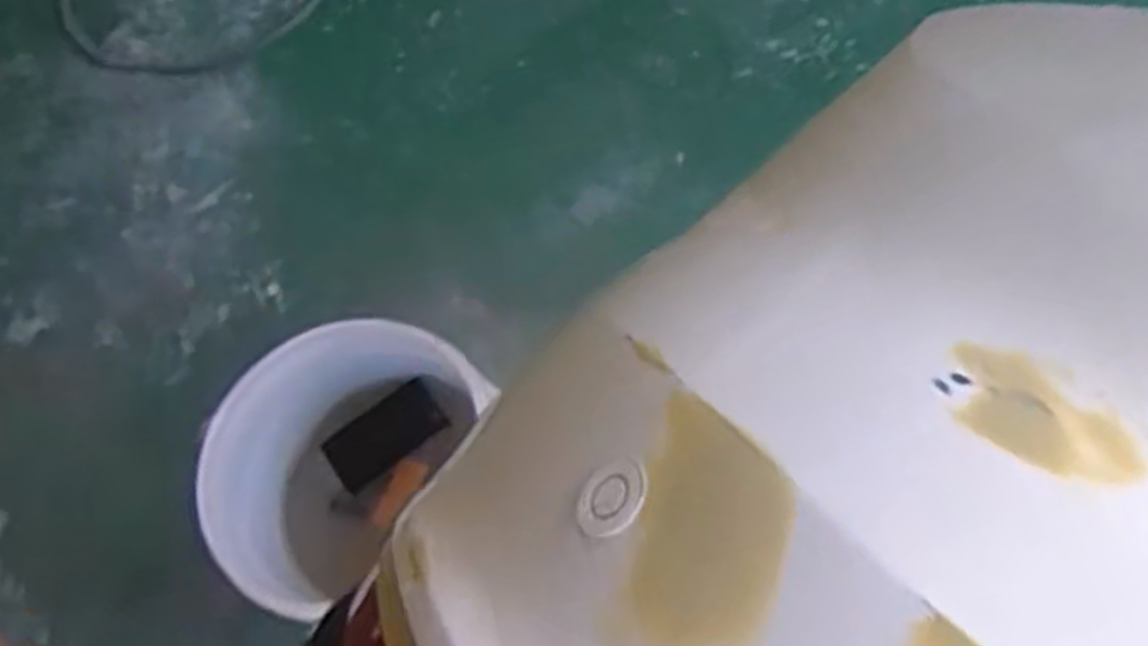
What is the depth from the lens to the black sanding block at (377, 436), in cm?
112.0
